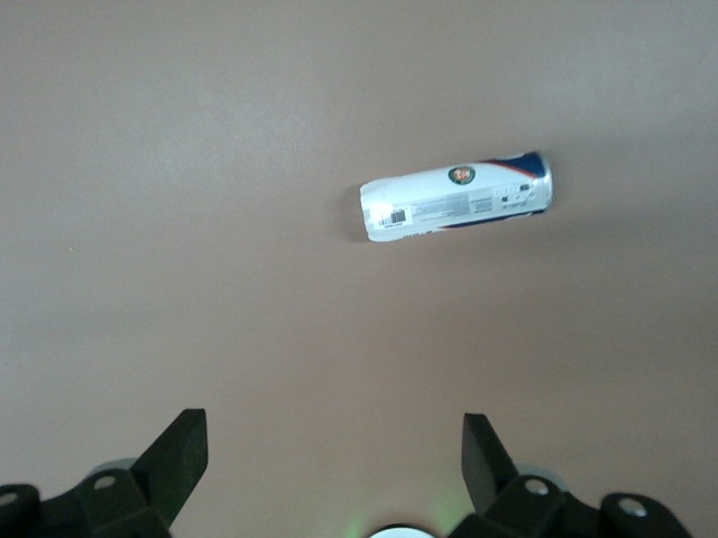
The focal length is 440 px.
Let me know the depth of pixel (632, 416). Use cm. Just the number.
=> 63.3
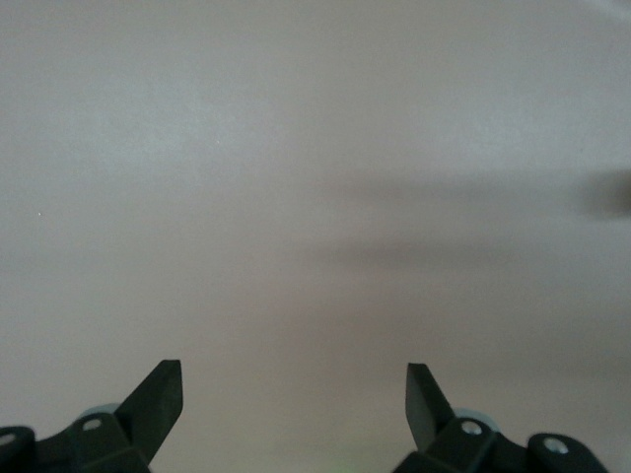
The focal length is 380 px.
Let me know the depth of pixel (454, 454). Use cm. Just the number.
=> 9.4
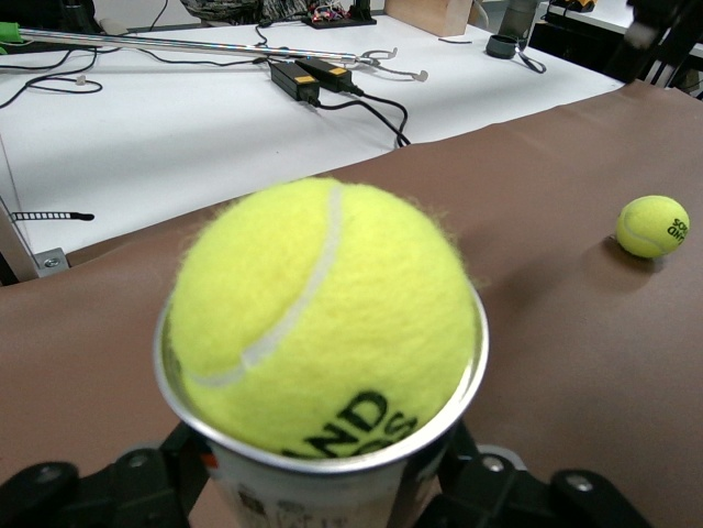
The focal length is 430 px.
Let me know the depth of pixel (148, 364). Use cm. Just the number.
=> 30.8
